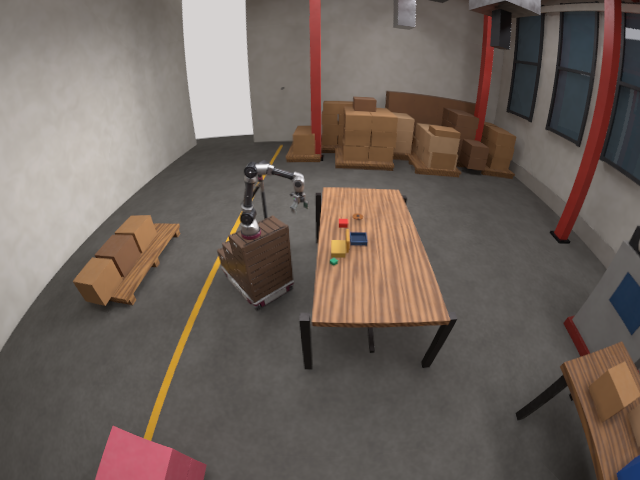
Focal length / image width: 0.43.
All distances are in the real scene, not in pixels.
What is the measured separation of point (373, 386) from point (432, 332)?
2.807 feet

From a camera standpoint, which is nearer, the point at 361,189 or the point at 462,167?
the point at 361,189

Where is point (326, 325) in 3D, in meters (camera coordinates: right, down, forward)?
(0.043, 0.560, 1.751)

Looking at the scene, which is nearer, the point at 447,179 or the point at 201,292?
the point at 201,292

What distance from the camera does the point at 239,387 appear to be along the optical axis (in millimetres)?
2062

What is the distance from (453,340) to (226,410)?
2196mm

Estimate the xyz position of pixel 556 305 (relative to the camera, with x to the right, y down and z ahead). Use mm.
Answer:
(3074, 851, 2591)

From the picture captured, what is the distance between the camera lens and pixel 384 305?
1.838 m

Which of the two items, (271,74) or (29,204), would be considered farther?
(271,74)

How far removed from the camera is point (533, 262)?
129.63 inches

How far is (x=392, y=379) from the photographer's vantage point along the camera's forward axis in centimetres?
212.5

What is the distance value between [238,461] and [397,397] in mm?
1373

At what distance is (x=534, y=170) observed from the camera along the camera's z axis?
530.6cm

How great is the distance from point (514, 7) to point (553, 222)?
492.1 centimetres

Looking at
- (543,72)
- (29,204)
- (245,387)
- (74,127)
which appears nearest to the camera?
(245,387)

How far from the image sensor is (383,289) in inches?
77.24

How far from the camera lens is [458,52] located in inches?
230.91

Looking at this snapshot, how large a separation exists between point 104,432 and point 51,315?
2113 mm

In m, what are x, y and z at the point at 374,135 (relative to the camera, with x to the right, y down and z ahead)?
(1.168, -2.239, 5.552)

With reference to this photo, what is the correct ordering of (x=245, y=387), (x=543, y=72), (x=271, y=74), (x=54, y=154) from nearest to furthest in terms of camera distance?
(x=245, y=387) → (x=54, y=154) → (x=543, y=72) → (x=271, y=74)

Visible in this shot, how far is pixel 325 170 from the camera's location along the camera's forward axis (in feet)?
19.209

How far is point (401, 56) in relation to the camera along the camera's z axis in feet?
20.247

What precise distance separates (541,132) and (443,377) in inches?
250.21
